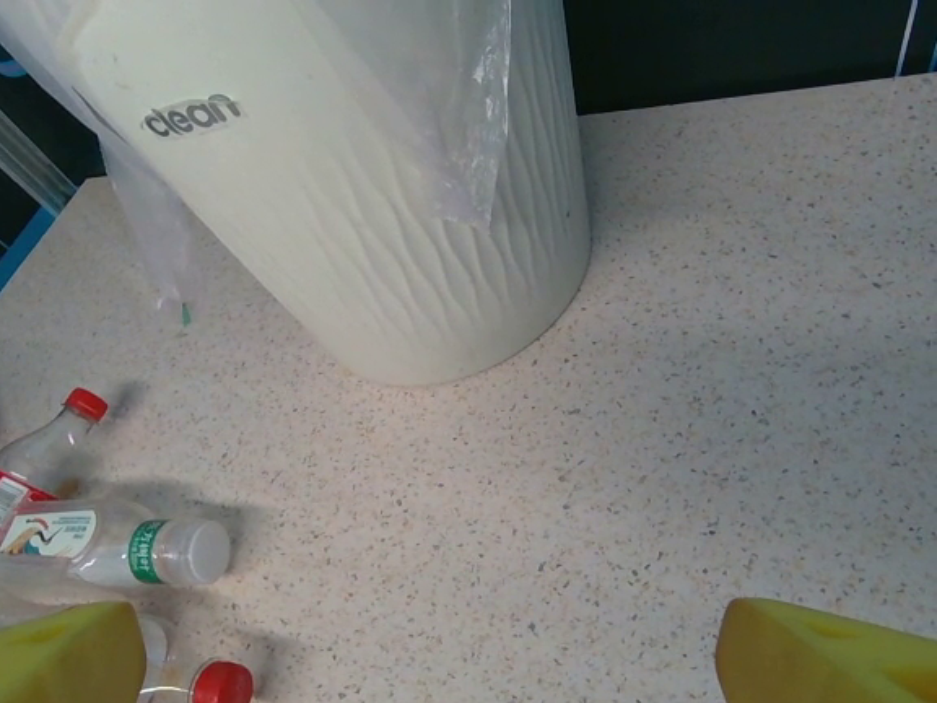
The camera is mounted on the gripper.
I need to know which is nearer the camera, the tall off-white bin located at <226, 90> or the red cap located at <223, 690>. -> The tall off-white bin.
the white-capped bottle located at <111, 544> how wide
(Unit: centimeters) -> Approximately 5.5 cm.
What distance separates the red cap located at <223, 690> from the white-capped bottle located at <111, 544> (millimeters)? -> Approximately 128 mm.
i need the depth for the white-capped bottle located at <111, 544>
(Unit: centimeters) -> Approximately 39.3 cm.
